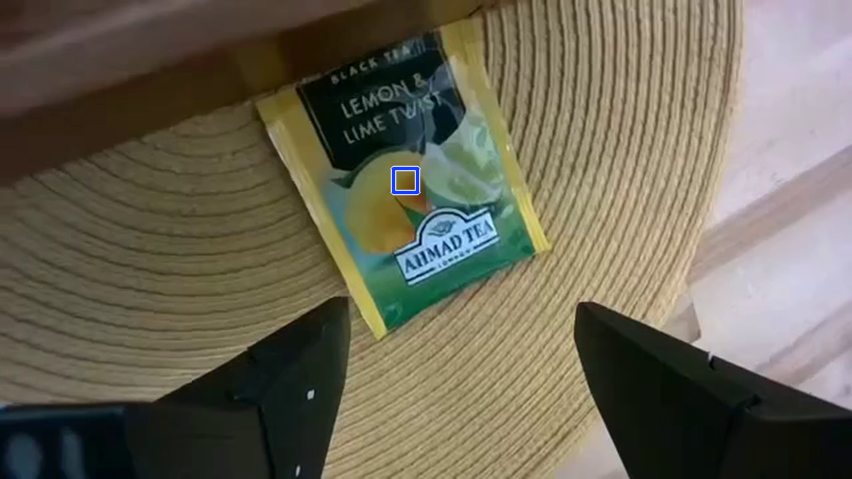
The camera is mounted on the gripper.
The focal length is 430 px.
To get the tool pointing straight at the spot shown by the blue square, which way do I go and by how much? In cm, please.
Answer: left by 2, up by 3
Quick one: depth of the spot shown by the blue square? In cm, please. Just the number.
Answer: 13
